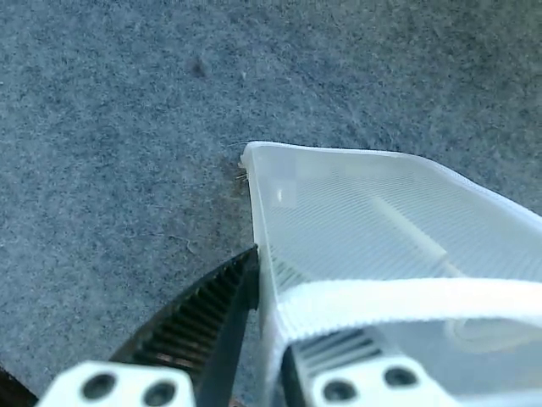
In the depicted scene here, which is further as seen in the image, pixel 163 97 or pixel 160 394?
pixel 163 97

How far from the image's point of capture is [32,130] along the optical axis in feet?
0.916

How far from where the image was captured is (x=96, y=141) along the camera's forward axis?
28.0 cm

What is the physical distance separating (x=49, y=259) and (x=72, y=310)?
40mm

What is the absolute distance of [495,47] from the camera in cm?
29.0

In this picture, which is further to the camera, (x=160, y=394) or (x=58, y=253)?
(x=58, y=253)

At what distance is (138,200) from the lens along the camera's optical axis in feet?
0.911

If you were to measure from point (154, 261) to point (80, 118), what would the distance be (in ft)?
0.386

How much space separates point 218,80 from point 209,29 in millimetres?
40

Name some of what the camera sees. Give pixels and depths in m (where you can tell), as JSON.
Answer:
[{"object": "pouch", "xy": [381, 228]}, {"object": "white band", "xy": [406, 296]}, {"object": "grey carpet", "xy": [109, 128], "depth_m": 0.281}]

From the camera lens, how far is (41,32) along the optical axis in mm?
285

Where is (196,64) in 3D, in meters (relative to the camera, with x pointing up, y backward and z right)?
(0.103, -0.285, -0.054)

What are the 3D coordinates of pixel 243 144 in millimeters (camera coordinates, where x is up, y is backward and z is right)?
(43, -282, -19)

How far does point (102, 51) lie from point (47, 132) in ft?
0.235

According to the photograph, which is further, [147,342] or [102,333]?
[102,333]

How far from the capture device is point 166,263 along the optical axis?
0.275 meters

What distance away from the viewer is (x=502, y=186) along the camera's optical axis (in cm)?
28.3

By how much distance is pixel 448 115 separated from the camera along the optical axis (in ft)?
0.937
